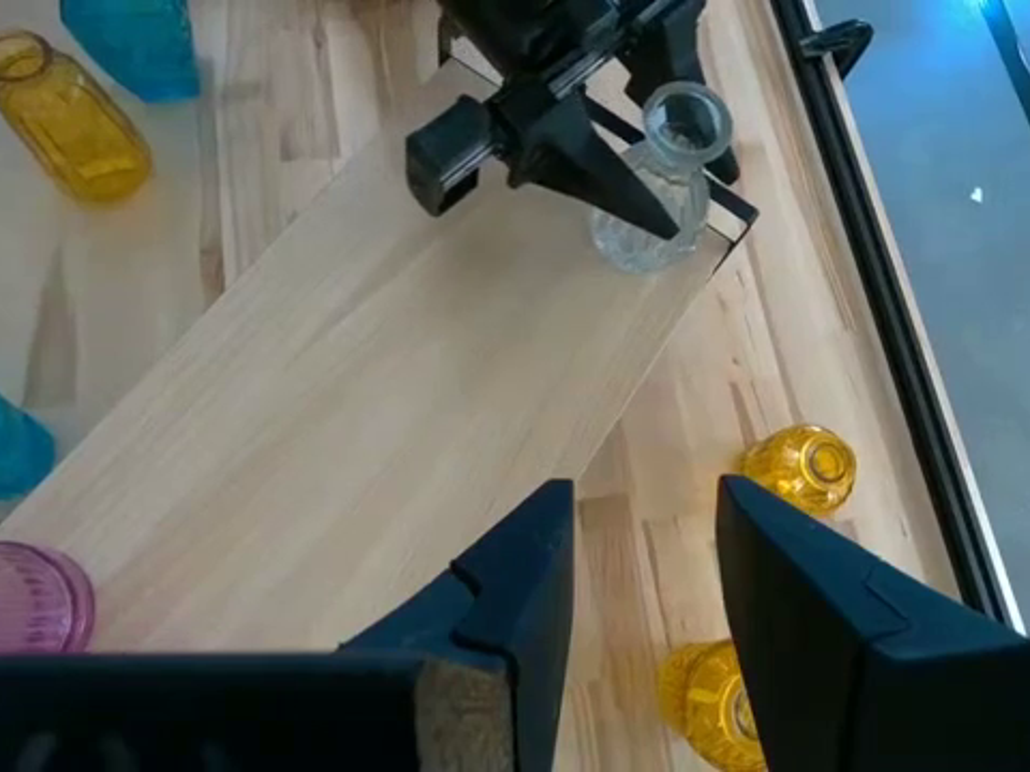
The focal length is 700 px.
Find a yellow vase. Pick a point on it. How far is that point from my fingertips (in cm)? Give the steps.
Where the fingertips would meet: at (651, 505), depth ≈ 10.9 cm
Yellow vase: at (76, 129), depth ≈ 43.9 cm
Forward = object depth − fingertip depth = 43.9 − 10.9 = 33.0 cm
Right of the fingertips ≈ -33.4 cm
Down from the fingertips ≈ -18.2 cm
Straight-line distance = √(forward² + right² + down²) = √(33.0² + (-33.4)² + (-18.2)²) = 50.4 cm
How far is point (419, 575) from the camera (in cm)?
32.0
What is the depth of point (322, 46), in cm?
56.2
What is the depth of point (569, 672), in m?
0.46
